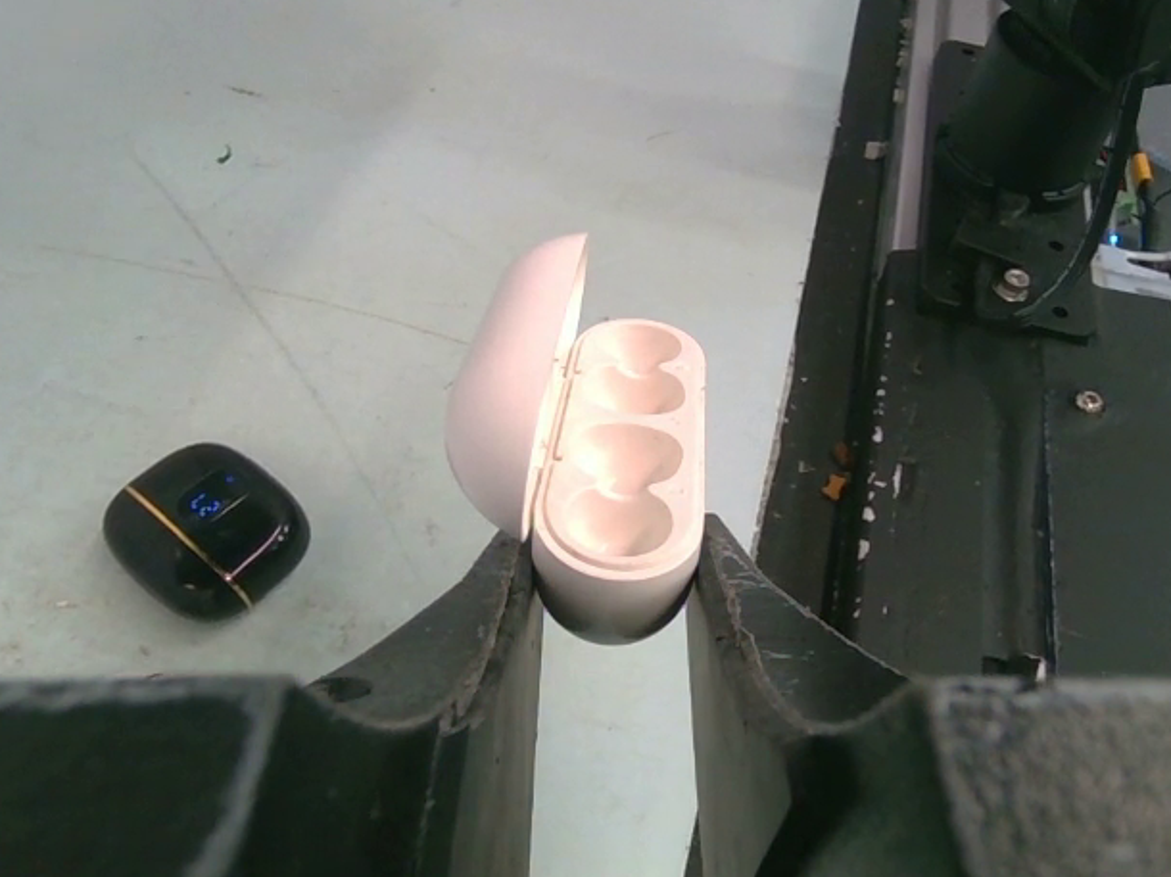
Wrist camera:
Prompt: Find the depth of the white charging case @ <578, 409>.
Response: Approximately 0.129 m.

